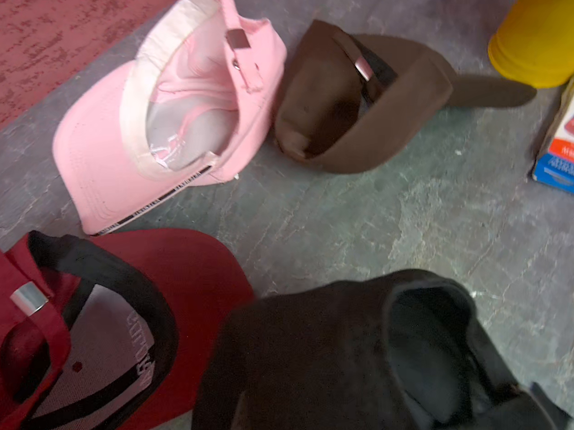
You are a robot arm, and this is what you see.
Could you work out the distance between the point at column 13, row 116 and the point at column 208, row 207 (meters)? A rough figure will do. 0.31 m
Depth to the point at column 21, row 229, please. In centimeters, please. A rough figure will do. 31 cm
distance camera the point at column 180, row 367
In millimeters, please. 215 mm
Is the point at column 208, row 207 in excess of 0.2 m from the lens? yes
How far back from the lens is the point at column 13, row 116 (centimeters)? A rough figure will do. 39 cm
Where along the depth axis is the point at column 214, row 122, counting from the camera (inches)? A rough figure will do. 13 in
